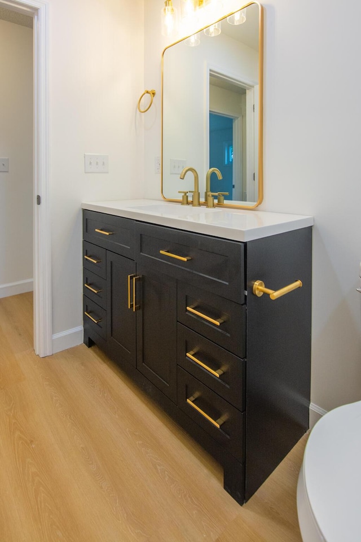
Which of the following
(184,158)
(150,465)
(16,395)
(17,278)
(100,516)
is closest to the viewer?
(100,516)

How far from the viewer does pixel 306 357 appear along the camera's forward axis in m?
1.37

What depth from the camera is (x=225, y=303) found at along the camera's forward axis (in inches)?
41.8

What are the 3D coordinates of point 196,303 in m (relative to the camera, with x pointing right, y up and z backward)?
(0.05, -0.11, -1.19)

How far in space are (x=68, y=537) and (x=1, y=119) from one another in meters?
3.01

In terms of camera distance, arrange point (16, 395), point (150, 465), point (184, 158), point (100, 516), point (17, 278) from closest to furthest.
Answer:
1. point (100, 516)
2. point (150, 465)
3. point (16, 395)
4. point (184, 158)
5. point (17, 278)

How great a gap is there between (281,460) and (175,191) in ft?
4.92

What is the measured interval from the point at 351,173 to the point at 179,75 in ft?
4.05

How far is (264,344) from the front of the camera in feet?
3.64

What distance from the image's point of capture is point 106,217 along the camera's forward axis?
1774 millimetres

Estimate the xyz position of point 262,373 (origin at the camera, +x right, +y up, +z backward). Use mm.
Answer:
(269, -336, -1114)

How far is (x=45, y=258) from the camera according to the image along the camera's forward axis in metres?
1.97

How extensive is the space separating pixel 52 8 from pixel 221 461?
2.32 m

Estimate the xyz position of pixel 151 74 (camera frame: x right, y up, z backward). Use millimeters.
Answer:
(-186, 1257, -2172)

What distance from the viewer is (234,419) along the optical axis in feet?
3.55

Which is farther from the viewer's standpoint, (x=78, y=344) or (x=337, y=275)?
(x=78, y=344)

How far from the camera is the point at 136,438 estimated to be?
54.8 inches

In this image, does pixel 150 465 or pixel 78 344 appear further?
pixel 78 344

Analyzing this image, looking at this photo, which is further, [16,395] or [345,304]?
[16,395]

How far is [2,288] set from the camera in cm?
304

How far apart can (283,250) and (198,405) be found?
0.63 meters

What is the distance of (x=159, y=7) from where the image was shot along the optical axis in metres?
2.04

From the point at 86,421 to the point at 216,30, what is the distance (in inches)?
76.3
